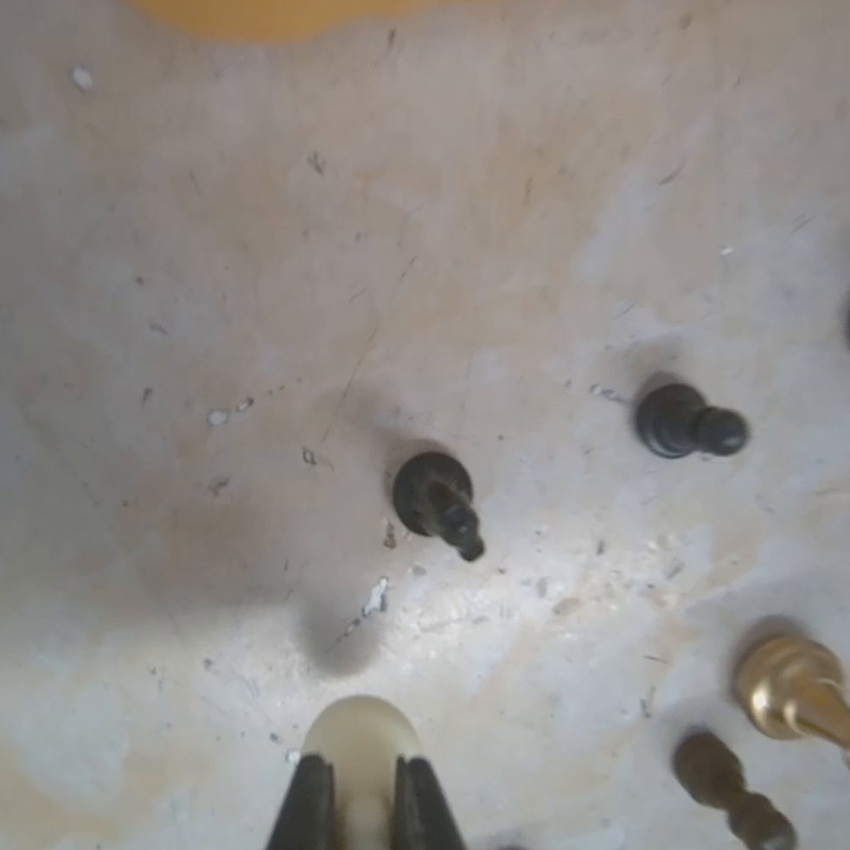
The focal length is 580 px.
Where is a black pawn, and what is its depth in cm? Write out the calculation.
Position in the image: (681, 425)
Edge pixels: (689, 386), (692, 451)
Size in pixels = √((692 - 689)² + (451 - 386)²) = 65 px
True size ≈ 1.3 cm
Depth = focal length × true size / size in pixels = 580 × 1.3 / 65 = 11.6 cm
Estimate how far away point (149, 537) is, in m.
0.124
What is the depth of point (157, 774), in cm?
13.5
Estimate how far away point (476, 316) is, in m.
0.122
